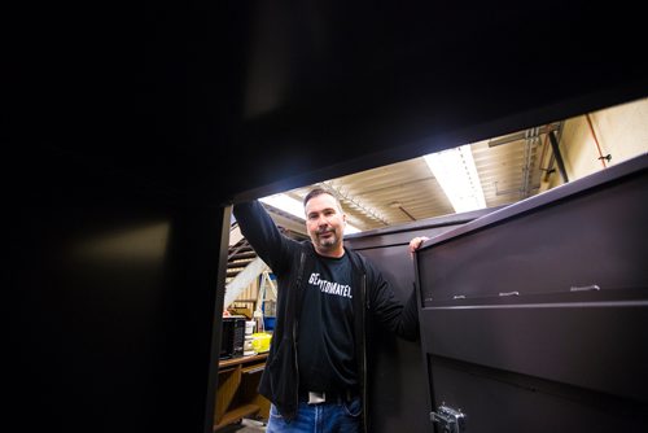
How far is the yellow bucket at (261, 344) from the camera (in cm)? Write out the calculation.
Opposite edges: (261, 332), (261, 353)
Real size ~ 21.3 cm
Size in pixels = 353 - 332 = 21 px
Focal length ~ 290 px
Distance from the camera = focal length * real size / size in pixels = 290 * 21.3 / 21 = 294.1 cm
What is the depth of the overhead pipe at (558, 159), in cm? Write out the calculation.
Opposite edges: (550, 129), (565, 183)
Real size ~ 36.6 cm
Size in pixels = sqrt((565 - 550)**2 + (183 - 129)**2) = 56 px
Distance from the camera = focal length * real size / size in pixels = 290 * 36.6 / 56 = 189.5 cm
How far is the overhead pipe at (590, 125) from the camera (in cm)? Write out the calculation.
Opposite edges: (584, 116), (608, 164)
Real size ~ 25.8 cm
Size in pixels = sqrt((608 - 584)**2 + (164 - 116)**2) = 54 px
Distance from the camera = focal length * real size / size in pixels = 290 * 25.8 / 54 = 138.6 cm
